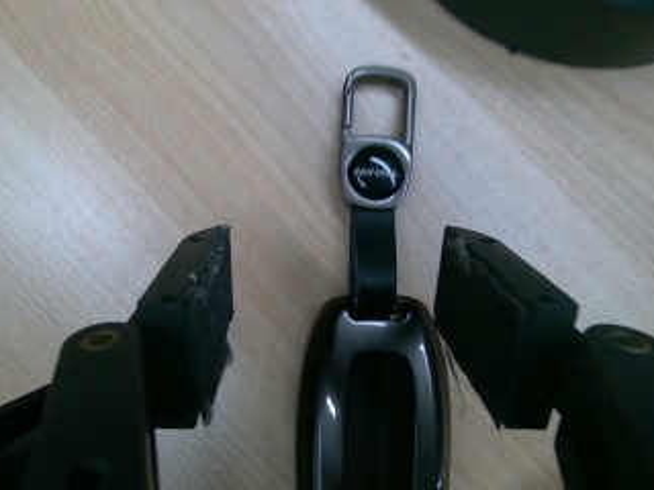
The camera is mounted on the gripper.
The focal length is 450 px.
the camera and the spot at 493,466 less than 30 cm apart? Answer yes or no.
yes
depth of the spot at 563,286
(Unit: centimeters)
13.9 cm
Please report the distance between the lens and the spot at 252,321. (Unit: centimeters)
13.1 cm
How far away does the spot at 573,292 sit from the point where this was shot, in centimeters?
14.0 cm
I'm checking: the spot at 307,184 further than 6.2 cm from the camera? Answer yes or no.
yes
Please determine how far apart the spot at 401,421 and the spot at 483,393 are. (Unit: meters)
0.043 m
